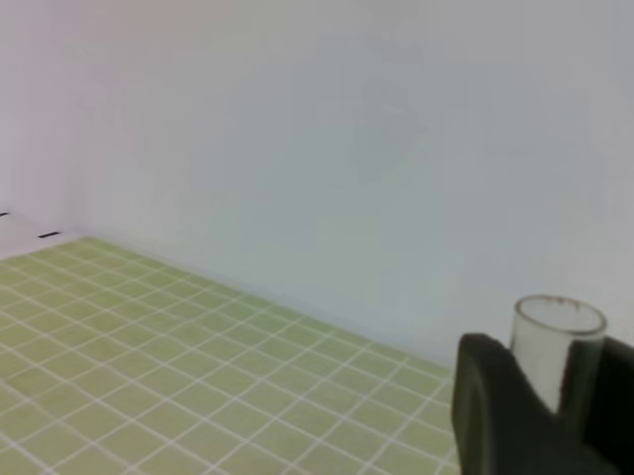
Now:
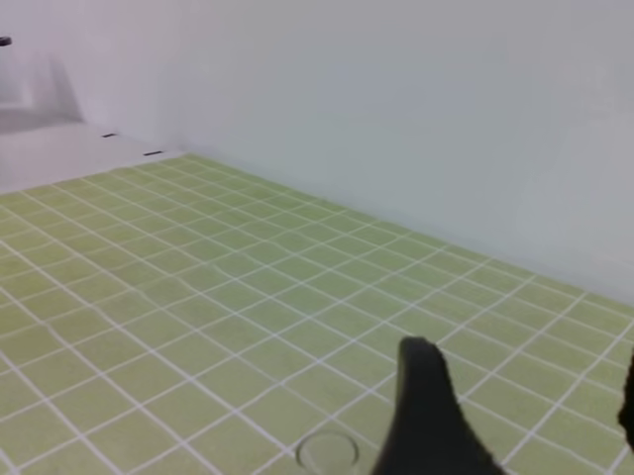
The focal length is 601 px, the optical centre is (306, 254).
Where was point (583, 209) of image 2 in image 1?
[446, 300]
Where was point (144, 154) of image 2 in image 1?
[39, 237]
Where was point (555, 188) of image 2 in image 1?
[421, 281]
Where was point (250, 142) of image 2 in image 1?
[148, 227]
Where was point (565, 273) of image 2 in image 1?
[435, 355]
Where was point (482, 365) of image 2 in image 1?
[361, 457]
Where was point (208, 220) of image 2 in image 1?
[106, 314]
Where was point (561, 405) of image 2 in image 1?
out of view
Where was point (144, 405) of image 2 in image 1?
out of view
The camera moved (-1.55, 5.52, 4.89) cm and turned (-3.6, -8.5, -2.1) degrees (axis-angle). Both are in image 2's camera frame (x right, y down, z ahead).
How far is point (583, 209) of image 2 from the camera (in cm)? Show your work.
In image 1: (446, 300)
Lens distortion: small
With the camera's turn undone = (446, 300) rotated by (3.6, 8.5, 2.1) degrees = (542, 270)
Parallax in y = 270 - 209 = 61 px
Pixels from centre = 270 - 254 = 16 px
Depth = (focal length * move down - pixels from centre * move ahead) / parallax = (601 * 5.52 - 16 * 4.89) / 61 = (3317.52 - 78.24) / 61 = 3239.28 / 61 = 53.1 cm
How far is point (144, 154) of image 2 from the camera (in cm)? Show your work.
In image 1: (39, 237)
Lens distortion: small
With the camera's turn undone = (39, 237) rotated by (3.6, 8.5, 2.1) degrees = (140, 193)
Parallax in y = 193 - 154 = 39 px
Pixels from centre = 193 - 254 = -61 px
Depth = (focal length * move down - pixels from centre * move ahead) / parallax = (601 * 5.52 - (-61) * 4.89) / 39 = (3317.52 - (-298.29)) / 39 = 3615.81 / 39 = 92.7 cm
